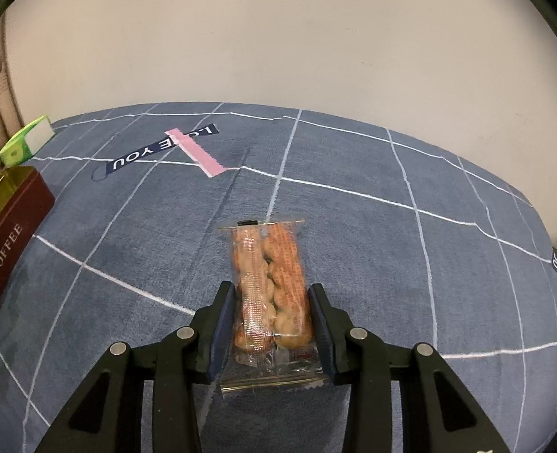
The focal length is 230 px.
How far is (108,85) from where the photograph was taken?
0.31 m

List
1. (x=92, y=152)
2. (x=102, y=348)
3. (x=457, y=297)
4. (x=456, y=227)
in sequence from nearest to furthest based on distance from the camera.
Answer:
(x=102, y=348) < (x=457, y=297) < (x=456, y=227) < (x=92, y=152)

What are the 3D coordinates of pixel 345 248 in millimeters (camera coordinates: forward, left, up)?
(151, -45, -14)

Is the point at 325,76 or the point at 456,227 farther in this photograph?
the point at 325,76

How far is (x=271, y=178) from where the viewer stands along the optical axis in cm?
19.3

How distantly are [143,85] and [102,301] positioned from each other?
0.38m

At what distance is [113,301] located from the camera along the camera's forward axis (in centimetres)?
11.2

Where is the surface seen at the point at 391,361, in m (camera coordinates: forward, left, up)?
(0.064, -0.041, -0.047)

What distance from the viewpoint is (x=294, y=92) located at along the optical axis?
0.28 m

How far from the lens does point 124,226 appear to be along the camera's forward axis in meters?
0.15

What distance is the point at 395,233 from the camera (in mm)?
162

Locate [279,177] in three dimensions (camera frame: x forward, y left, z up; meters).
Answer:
(0.193, -0.001, 0.042)

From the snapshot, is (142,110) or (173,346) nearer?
(173,346)

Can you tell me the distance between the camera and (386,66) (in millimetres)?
225

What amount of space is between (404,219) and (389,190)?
3.5 cm

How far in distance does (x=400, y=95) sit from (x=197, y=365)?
348mm

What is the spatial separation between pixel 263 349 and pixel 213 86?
0.35m

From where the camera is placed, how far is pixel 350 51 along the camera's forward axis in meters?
0.23

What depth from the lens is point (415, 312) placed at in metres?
0.12

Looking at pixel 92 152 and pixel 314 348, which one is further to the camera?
pixel 92 152

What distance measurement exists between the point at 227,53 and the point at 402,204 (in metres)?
0.30

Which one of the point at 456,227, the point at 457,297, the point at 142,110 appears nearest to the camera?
the point at 457,297

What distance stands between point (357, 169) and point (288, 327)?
168mm
